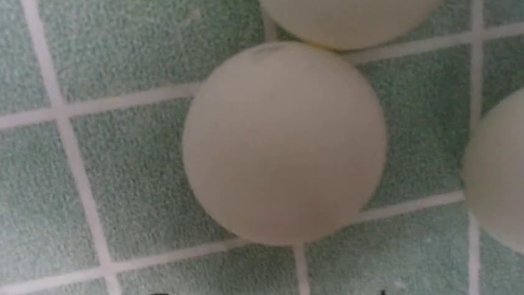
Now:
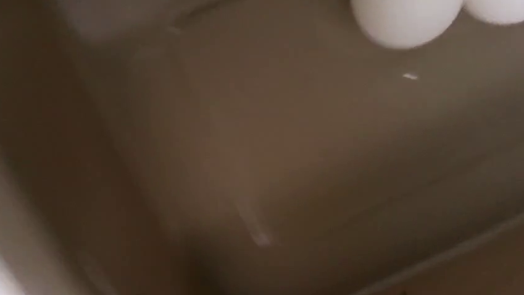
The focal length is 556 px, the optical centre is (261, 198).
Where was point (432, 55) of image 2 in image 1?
out of view
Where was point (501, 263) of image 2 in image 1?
out of view
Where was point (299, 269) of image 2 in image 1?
out of view
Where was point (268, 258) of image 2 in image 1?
out of view
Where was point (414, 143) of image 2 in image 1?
out of view
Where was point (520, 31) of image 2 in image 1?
out of view
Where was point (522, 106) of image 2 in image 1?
out of view
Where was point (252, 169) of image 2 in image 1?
out of view
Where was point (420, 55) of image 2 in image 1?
out of view
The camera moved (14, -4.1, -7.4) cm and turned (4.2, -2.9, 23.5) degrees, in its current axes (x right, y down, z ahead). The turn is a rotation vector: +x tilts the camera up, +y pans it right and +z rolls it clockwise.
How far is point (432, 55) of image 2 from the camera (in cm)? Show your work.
Match in image 1: out of view, so can't triangulate
Depth by eye ~ 23.4 cm
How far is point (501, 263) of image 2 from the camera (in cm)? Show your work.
Match in image 1: out of view, so can't triangulate
Depth by eye ~ 23.7 cm
